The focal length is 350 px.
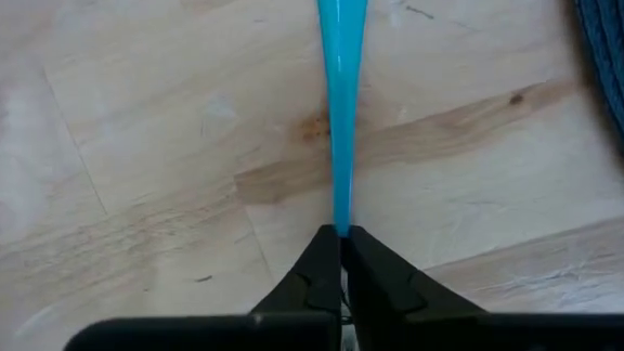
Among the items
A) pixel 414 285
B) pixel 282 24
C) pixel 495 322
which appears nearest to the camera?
pixel 495 322

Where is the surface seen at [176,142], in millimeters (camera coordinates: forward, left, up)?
(103, 40, 10)

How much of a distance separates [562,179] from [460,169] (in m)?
0.032

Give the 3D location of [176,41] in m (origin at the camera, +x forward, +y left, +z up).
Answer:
(0.098, 0.039, 0.038)

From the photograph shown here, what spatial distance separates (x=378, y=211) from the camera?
0.356 ft

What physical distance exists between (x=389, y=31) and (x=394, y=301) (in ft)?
0.238

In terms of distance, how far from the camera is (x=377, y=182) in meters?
0.106

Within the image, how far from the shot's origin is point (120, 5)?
0.097 meters

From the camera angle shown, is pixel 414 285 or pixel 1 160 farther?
pixel 1 160

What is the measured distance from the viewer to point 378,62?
0.328 feet

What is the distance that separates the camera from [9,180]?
0.357 feet

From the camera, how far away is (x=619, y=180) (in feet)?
0.349

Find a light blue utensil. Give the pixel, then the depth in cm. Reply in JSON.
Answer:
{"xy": [338, 98], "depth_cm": 10.3}

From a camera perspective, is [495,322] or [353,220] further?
[353,220]

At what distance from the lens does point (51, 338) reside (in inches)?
4.82

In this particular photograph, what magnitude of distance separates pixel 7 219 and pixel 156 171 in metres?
0.056

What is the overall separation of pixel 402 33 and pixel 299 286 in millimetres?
73

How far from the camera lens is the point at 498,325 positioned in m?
0.035
